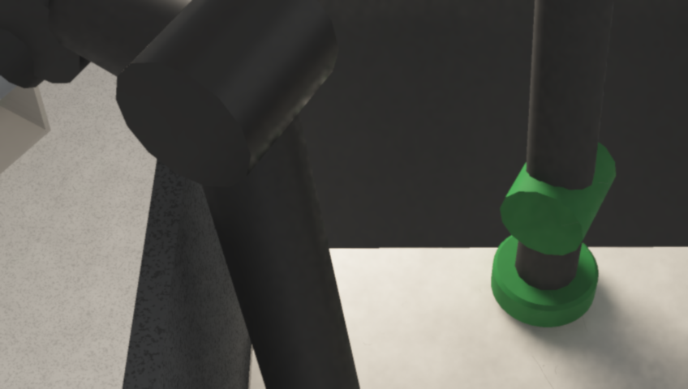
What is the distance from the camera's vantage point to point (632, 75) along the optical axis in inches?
59.32

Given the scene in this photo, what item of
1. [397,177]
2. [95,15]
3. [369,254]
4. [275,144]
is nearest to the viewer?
[275,144]

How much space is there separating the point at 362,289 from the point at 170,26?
626 millimetres

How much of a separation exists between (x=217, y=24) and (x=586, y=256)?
67.1 centimetres

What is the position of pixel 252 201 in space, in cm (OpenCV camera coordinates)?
(-5.3, 0.4, 70.8)

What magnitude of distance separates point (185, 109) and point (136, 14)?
11.3cm

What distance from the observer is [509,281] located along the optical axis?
3.947ft

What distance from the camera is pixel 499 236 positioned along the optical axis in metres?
1.742

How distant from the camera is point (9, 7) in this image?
0.870m

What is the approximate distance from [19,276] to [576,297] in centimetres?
126.6

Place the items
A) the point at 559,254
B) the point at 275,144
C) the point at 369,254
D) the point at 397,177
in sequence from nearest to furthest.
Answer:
the point at 275,144 → the point at 559,254 → the point at 369,254 → the point at 397,177

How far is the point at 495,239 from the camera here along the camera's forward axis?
1748mm

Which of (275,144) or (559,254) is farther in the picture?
(559,254)

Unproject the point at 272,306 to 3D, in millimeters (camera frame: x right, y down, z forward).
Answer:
(-45, 71, 774)

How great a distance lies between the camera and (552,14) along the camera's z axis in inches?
37.40

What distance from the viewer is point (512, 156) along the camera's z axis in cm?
161.8

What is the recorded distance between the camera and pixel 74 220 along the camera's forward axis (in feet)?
7.389

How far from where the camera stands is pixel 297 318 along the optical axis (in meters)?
0.783

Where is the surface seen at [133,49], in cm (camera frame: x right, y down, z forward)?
(-12.3, -8.5, 71.5)

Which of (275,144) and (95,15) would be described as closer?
(275,144)

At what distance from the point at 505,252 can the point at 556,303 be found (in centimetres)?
7.7

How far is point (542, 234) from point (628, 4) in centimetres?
42.7

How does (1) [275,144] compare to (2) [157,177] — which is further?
(2) [157,177]
